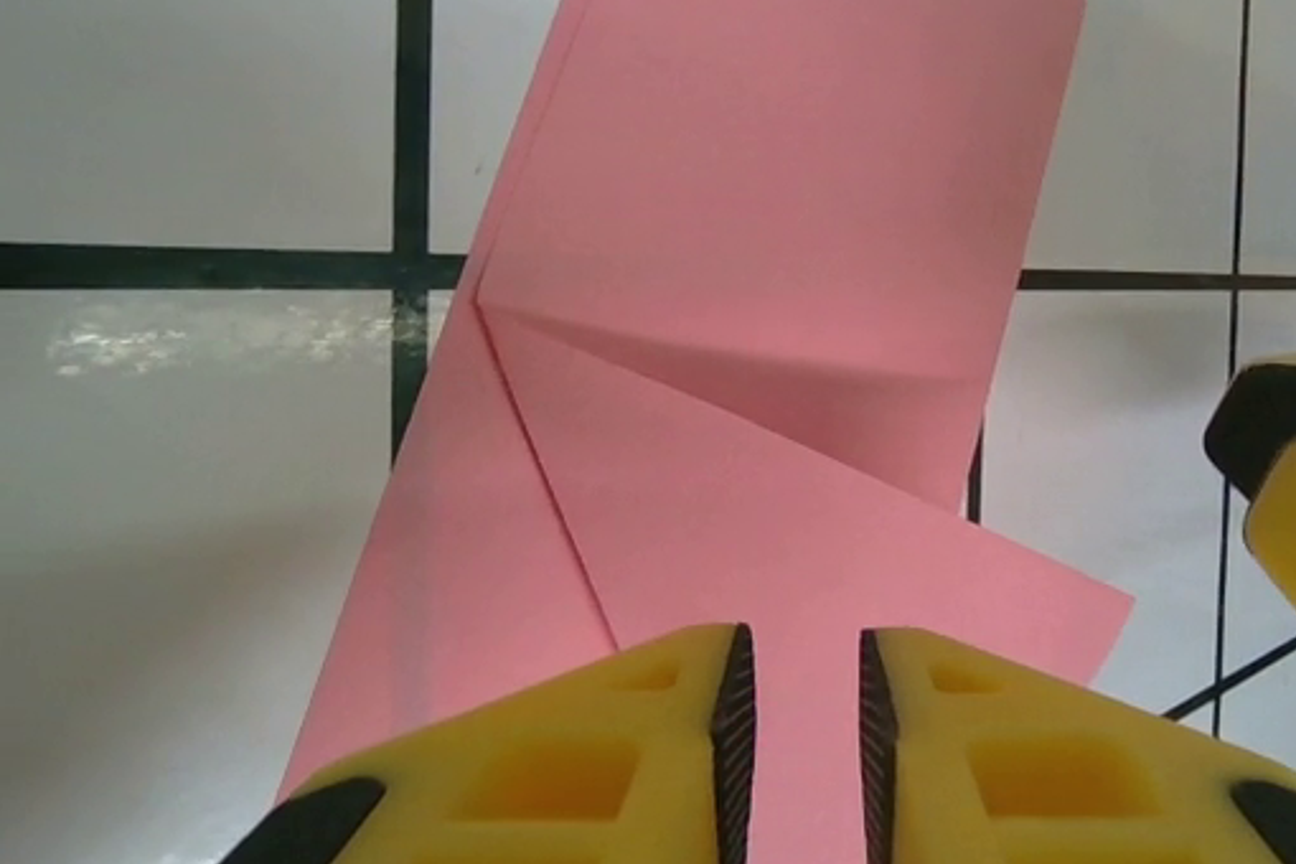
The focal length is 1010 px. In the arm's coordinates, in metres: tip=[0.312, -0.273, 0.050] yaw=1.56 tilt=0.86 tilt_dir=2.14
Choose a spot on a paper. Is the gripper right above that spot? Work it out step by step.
Paper: pixel (771, 199)
Going straight down, the gripper lands at: (574, 576)
Gap right in the picture ≈ 0.031 m
Gap up in the picture ≈ 0.048 m
Picture right, in the arm's axes = (cos(yaw), sin(yaw)) = (cos(1.56), sin(1.56)) = (0.011, 1.000)
Picture up, in the arm's axes = (-sin(yaw), cos(yaw)) = (-1.000, 0.011)
Move = gap right · picture right + gap up · picture up = 0.031 · (0.011, 1.000) + 0.048 · (-1.000, 0.011) = (-0.048, 0.032) m
Target = tip + move = (0.312, -0.273) + (-0.048, 0.032) = (0.264, -0.241) m
Distance to move = √((-0.048)² + 0.032²) = 0.058 m
Lined up (within 0.02 m)? 0.058 ≥ 0.02, so no
